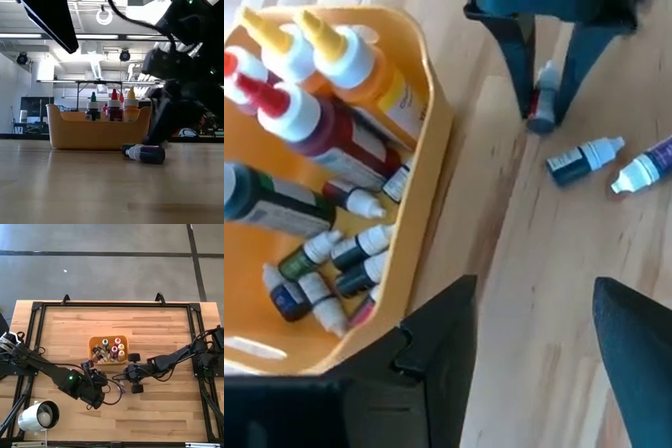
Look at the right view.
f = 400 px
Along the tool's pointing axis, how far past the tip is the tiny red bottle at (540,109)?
Roughly 0.161 m.
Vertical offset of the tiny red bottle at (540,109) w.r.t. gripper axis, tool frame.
The tiny red bottle at (540,109) is 0.038 m up.
